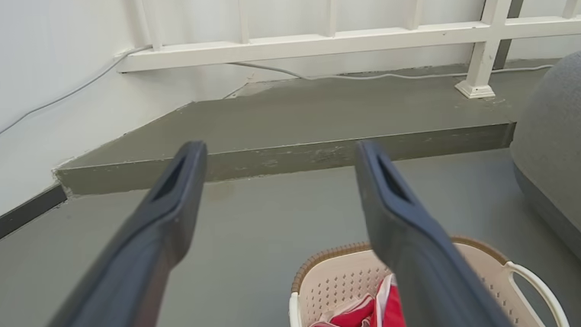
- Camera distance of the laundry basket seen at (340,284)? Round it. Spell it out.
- Fifty-six centimetres.
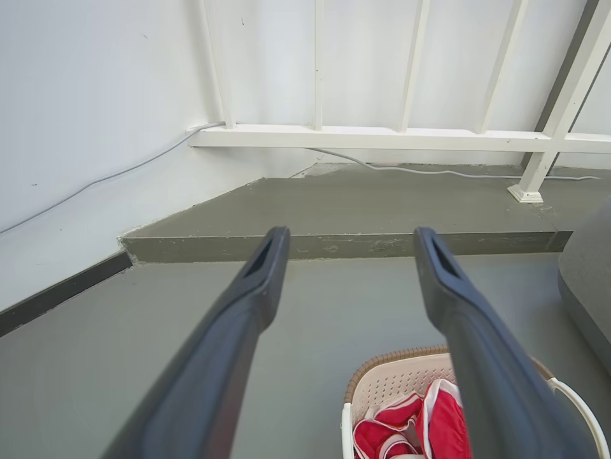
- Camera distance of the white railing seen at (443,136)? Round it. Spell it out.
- Sixty-nine centimetres.
